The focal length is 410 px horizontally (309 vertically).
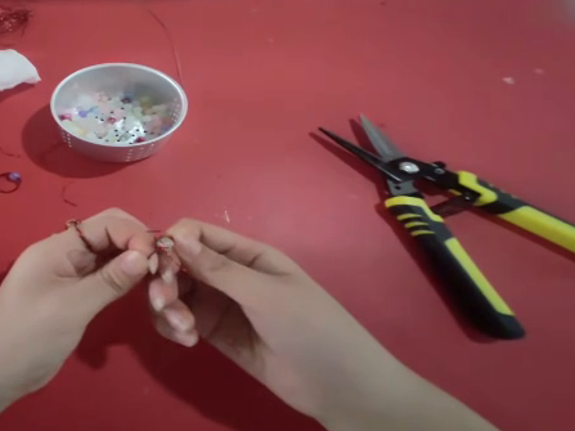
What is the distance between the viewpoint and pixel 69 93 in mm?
298

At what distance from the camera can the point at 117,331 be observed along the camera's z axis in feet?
0.879

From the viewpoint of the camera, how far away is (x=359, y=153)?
1.253 feet

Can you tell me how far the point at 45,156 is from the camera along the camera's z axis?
0.936ft

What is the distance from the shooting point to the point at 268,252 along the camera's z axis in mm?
238

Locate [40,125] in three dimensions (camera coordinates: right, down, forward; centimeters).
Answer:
(-18.2, -8.9, 29.3)

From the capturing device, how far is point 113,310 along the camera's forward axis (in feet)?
0.894

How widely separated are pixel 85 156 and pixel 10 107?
0.096 m

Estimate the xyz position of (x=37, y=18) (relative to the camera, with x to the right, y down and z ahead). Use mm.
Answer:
(-226, -267, 337)

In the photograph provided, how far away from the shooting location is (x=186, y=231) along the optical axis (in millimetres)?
219

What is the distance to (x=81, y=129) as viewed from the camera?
298mm

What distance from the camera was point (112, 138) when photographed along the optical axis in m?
0.308

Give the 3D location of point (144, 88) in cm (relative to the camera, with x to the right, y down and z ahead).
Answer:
(-10.2, -13.8, 33.1)

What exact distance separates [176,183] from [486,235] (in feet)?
0.673

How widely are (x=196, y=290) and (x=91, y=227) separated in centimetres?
7.0
